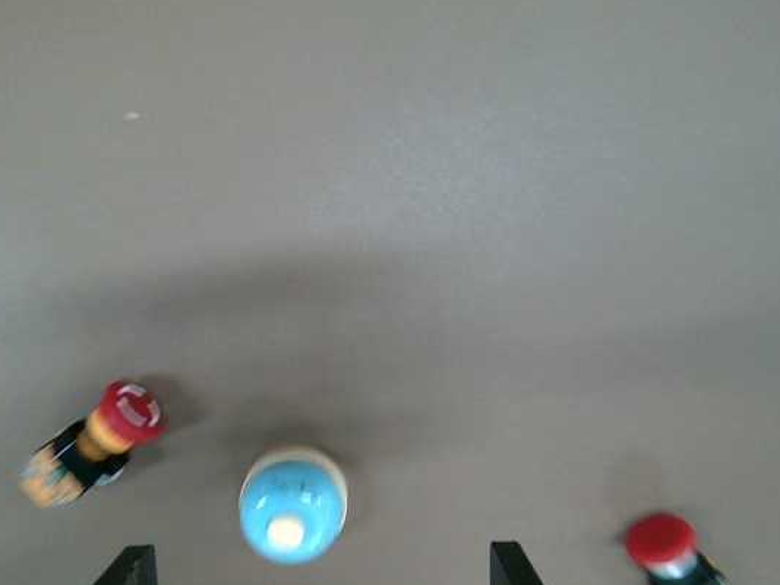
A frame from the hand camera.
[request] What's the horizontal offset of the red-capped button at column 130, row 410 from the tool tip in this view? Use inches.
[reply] 4.5 inches left.
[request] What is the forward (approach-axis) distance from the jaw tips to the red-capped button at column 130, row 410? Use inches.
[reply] 5.9 inches.
